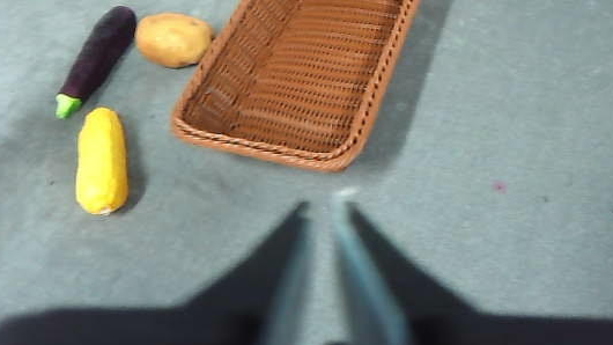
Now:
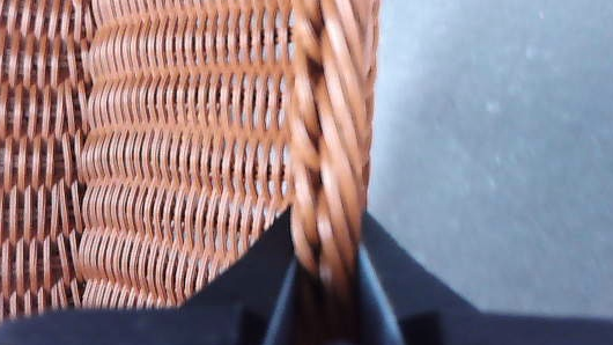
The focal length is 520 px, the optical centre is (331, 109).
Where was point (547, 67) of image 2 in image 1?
out of view
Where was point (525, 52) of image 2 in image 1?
out of view
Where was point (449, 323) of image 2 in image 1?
on the gripper
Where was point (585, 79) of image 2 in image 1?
out of view
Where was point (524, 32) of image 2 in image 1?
out of view
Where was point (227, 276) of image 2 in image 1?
on the gripper
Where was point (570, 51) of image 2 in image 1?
out of view
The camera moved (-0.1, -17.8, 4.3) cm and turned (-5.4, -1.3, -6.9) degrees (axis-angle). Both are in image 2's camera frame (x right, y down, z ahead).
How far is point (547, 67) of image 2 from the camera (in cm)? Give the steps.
Same point in image 1: out of view, so can't triangulate
Estimated depth ≈ 55.5 cm
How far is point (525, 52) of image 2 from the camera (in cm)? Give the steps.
Same point in image 1: out of view, so can't triangulate
Estimated depth ≈ 57.1 cm
